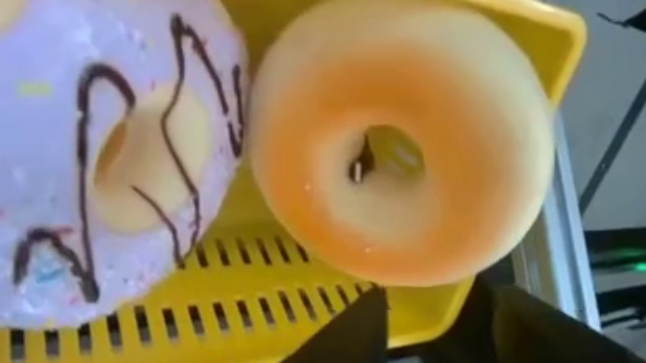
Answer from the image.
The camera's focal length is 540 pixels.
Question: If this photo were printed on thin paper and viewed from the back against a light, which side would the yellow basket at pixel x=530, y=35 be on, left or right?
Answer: left

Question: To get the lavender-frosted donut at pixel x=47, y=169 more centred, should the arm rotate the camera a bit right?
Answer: no

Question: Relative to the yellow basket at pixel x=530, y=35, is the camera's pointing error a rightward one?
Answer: no

